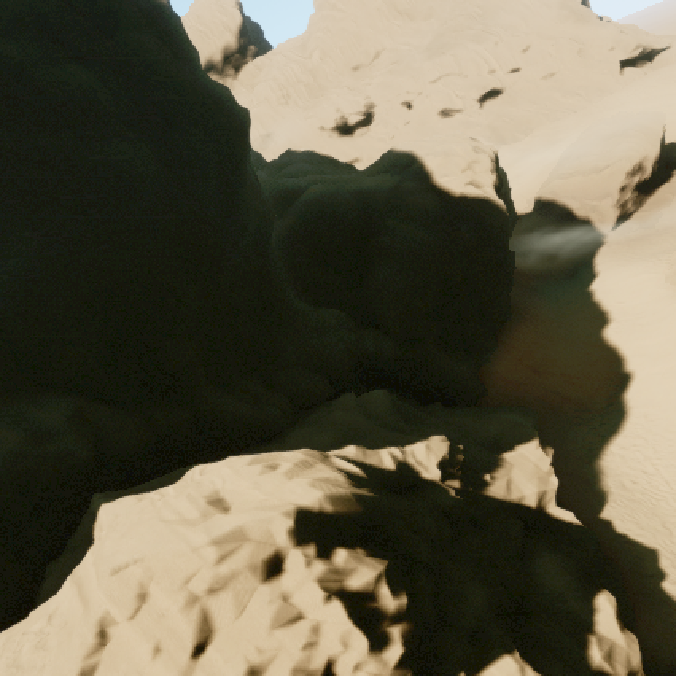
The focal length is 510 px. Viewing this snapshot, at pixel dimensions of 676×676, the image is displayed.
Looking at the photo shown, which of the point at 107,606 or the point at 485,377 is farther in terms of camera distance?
the point at 485,377

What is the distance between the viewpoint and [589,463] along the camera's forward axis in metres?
22.2

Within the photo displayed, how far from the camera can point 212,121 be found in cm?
2249

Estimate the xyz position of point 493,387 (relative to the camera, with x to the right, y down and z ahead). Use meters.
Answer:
(8.48, 2.81, 27.49)

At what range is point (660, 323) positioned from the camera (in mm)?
26436

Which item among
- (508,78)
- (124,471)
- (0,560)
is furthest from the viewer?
(508,78)

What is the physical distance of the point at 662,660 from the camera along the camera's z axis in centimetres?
1364

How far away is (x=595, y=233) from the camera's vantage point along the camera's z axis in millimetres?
39377

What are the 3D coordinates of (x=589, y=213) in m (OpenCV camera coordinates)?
(19.00, -9.09, 39.75)

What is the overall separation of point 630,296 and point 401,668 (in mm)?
27448

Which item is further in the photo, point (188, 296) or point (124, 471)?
point (188, 296)

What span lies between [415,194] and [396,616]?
26.0m

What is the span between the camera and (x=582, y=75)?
59536 mm

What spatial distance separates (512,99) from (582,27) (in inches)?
384

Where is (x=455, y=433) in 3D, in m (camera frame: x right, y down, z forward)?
(4.69, 3.88, 19.89)

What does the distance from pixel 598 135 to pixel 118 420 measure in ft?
138

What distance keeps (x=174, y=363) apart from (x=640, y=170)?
120 ft

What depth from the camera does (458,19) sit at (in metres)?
66.2

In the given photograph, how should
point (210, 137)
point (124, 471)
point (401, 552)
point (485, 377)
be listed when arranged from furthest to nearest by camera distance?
point (485, 377) → point (210, 137) → point (124, 471) → point (401, 552)

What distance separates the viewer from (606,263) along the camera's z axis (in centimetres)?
3446

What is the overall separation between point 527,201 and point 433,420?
34.5m

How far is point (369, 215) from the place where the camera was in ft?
105

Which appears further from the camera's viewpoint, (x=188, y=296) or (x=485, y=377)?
(x=485, y=377)
